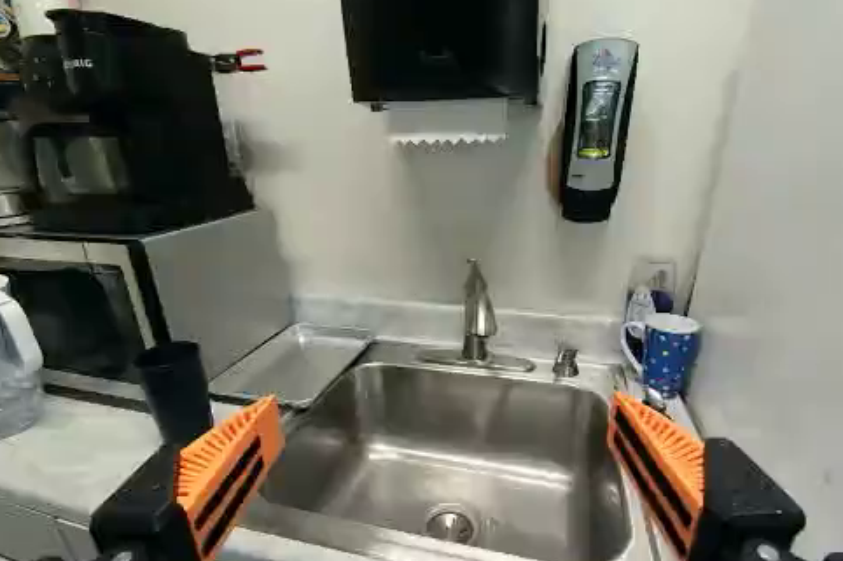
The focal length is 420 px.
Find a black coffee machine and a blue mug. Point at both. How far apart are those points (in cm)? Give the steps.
Black coffee machine: at (128, 144), depth ≈ 74.7 cm
Blue mug: at (672, 338), depth ≈ 73.2 cm
Difference across the image ≈ 103.1 cm
Depth difference = 74.7 - 73.2 = 1.5 cm
Distance = √(difference across the image² + depth difference²) = √(103.1² + 1.5²) = 103.1 cm
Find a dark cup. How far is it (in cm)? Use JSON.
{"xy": [174, 380], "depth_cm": 60.1}
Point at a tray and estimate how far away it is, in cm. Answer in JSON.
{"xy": [294, 364], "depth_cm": 89.1}
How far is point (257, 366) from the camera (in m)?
0.882
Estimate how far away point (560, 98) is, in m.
0.796
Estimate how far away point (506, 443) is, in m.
0.895
